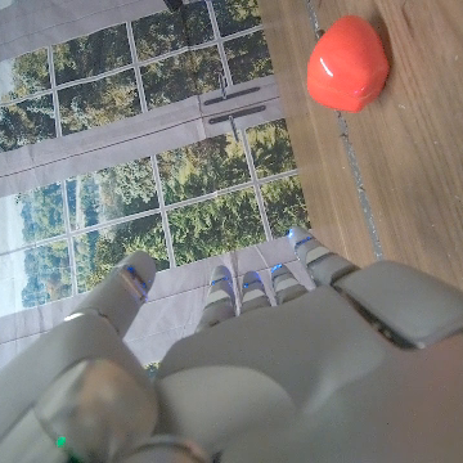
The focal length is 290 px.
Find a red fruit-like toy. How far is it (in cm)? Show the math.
Position in the image: (347, 63)
Edges: (313, 50), (386, 79)
Size in pixels = √((386 - 313)² + (79 - 50)²) = 79 px
Real size ≈ 5.7 cm
Distance = focal length × real size / size in pixels = 290 × 5.7 / 79 = 20.9 cm
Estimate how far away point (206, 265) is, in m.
0.561
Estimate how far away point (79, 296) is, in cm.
55.9
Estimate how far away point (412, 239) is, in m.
0.231
